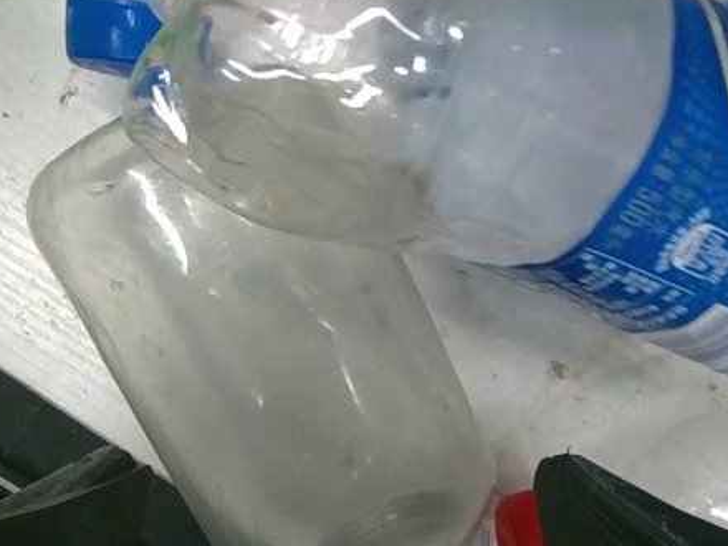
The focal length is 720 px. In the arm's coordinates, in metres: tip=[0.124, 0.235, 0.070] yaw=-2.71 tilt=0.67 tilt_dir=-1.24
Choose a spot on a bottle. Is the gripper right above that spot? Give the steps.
Bottle: at (384, 455)
Spot straight below the gripper: (327, 406)
Gap right in the picture ≈ 0.015 m
Gap up in the picture ≈ -0.015 m
Picture right, in the arm's axes = (cos(yaw), sin(yaw)) = (cos(-2.71), sin(-2.71)) = (-0.908, -0.418)
Picture up, in the arm's axes = (-sin(yaw), cos(yaw)) = (0.418, -0.908)
Move = gap right × picture right + gap up × picture up = 0.015 × (-0.908, -0.418) + (-0.015) × (0.418, -0.908) = (-0.020, 0.007) m
New position = tip + move = (0.124, 0.235) + (-0.020, 0.007) = (0.104, 0.242) m
Length of the move = √((-0.020)² + 0.007²) = 0.021 m
Lined up (within 0.02 m)? 0.021 ≥ 0.02, so no
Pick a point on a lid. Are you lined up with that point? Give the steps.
Lid: at (515, 518)
Spot straight below the gripper: (327, 406)
Gap right in the picture ≈ 0.050 m
Gap up in the picture ≈ -0.030 m
Picture right, in the arm's axes = (cos(yaw), sin(yaw)) = (cos(-2.71), sin(-2.71)) = (-0.908, -0.418)
Picture up, in the arm's axes = (-sin(yaw), cos(yaw)) = (0.418, -0.908)
Move = gap right × picture right + gap up × picture up = 0.050 × (-0.908, -0.418) + (-0.030) × (0.418, -0.908) = (-0.058, 0.006) m
New position = tip + move = (0.124, 0.235) + (-0.058, 0.006) = (0.066, 0.241) m
Length of the move = √((-0.058)² + 0.006²) = 0.058 m
Lined up (within 0.02 m)? 0.058 ≥ 0.02, so no
